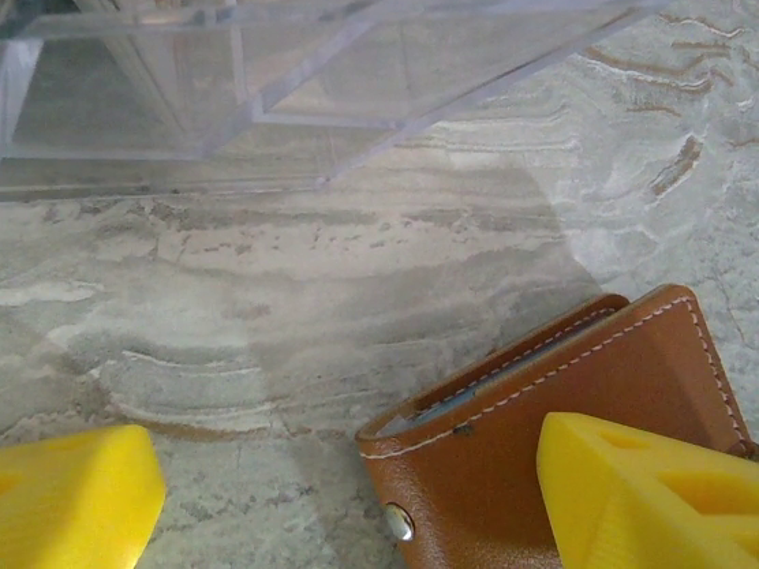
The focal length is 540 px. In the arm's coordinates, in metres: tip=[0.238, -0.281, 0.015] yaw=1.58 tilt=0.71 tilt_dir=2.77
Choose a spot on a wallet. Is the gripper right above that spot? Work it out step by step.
Wallet: at (448, 456)
Spot straight below the gripper: (321, 436)
Offset right in the picture ≈ 0.020 m
Offset up in the picture ≈ -0.002 m
Picture right, in the arm's axes = (cos(yaw), sin(yaw)) = (cos(1.58), sin(1.58)) = (-0.009, 1.000)
Picture up, in the arm's axes = (-sin(yaw), cos(yaw)) = (-1.000, -0.009)
Move = offset right · picture right + offset up · picture up = 0.020 · (-0.009, 1.000) + (-0.002) · (-1.000, -0.009) = (0.002, 0.020) m
New position = tip + move = (0.238, -0.281) + (0.002, 0.020) = (0.240, -0.261) m
Length of the move = √(0.002² + 0.020²) = 0.02010 m
Lined up (within 0.02 m)? 0.02010 ≥ 0.02, so no
